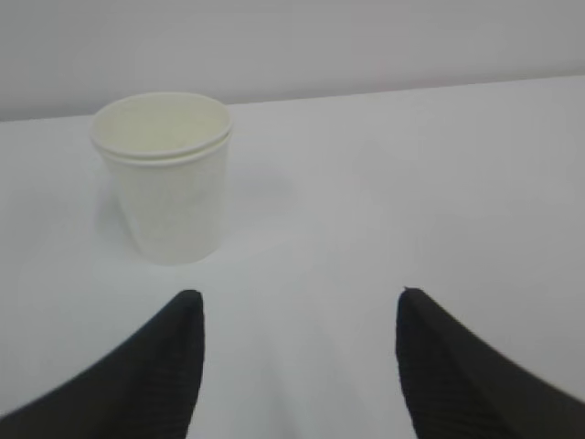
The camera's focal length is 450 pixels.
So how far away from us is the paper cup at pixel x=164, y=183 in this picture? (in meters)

0.231m.

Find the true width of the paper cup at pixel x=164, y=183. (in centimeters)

6.0cm.

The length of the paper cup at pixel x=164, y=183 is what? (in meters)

0.101m.

